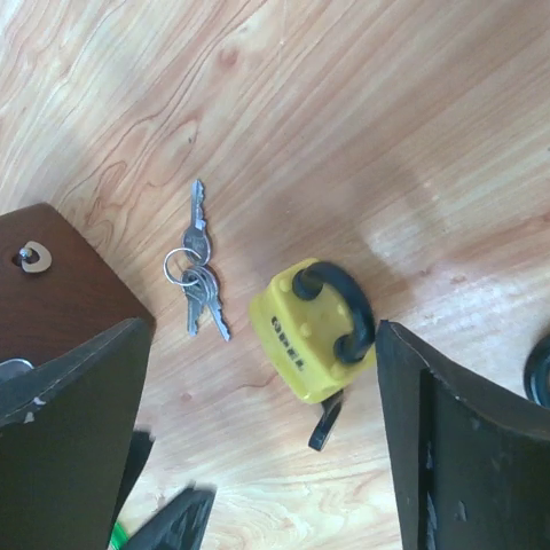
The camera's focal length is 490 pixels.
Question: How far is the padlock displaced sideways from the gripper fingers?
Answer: Right by 1.9 centimetres

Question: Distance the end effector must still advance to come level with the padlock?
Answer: 1.7 centimetres

